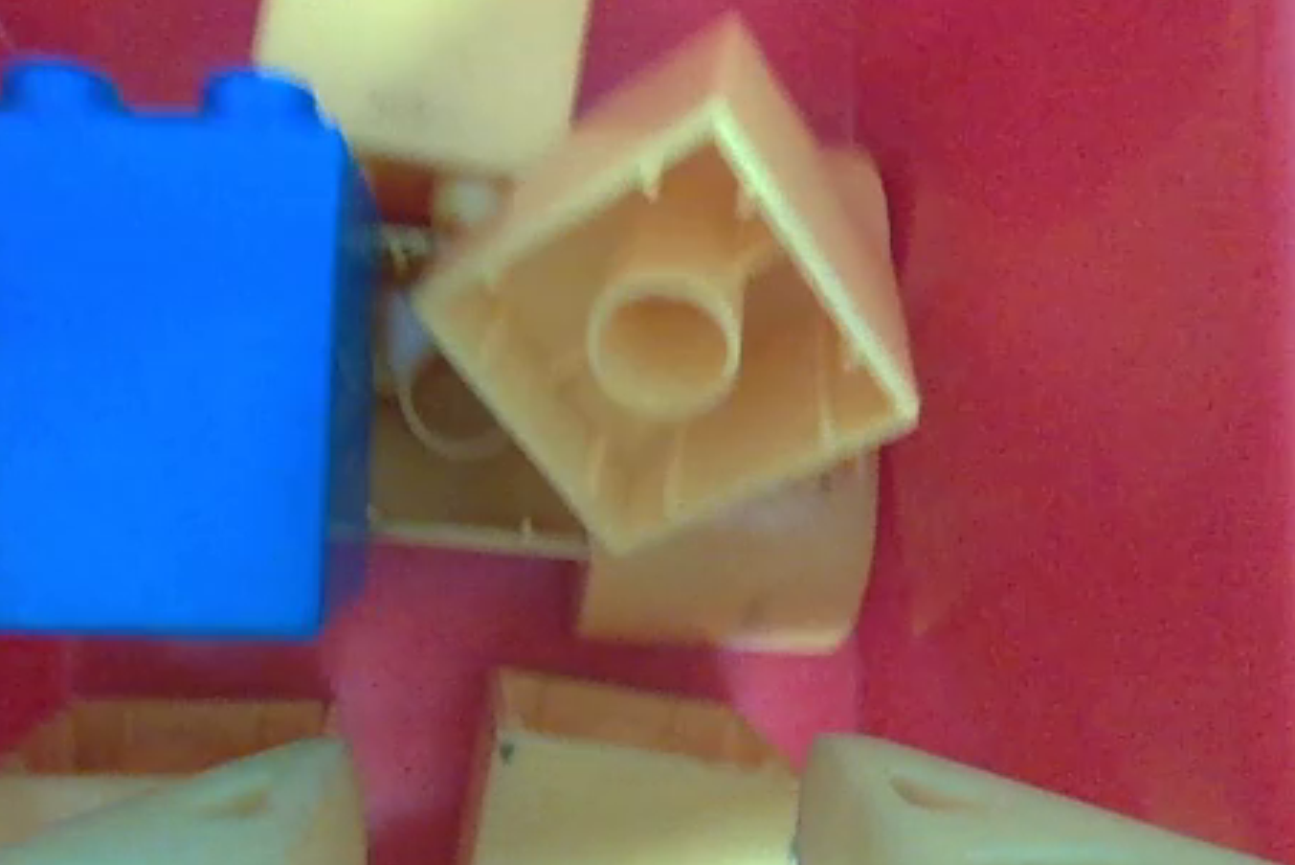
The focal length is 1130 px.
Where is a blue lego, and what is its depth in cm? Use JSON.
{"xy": [130, 435], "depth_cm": 8.3}
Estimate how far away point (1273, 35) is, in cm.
7.9
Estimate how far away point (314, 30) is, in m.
0.107
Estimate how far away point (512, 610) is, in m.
0.137
